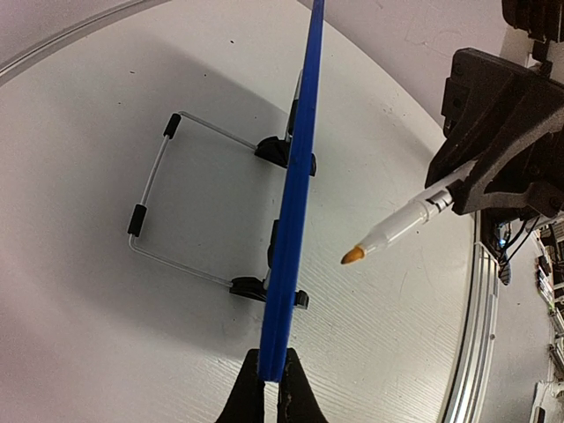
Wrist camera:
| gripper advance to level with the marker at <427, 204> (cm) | 2.1 |
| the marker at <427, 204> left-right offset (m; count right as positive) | 0.051 |
